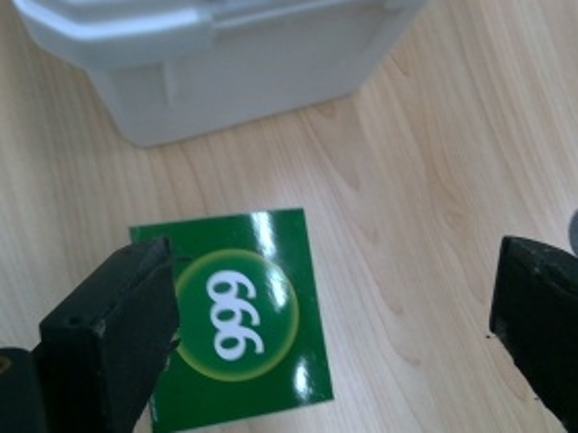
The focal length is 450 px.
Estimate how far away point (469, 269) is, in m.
0.294
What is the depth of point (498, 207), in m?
0.306
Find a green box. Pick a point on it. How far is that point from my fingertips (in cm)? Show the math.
Where the fingertips would meet: pixel (334, 265), depth ≈ 11.2 cm
Green box: pixel (248, 370), depth ≈ 18.4 cm
Ahead = object depth − fingertip depth = 18.4 − 11.2 = 7.2 cm
Right of the fingertips ≈ -2.9 cm
Down from the fingertips ≈ 4.7 cm
Straight-line distance = √(ahead² + right² + down²) = √(7.2² + (-2.9)² + 4.7²) = 9.1 cm
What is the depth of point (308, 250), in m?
0.198
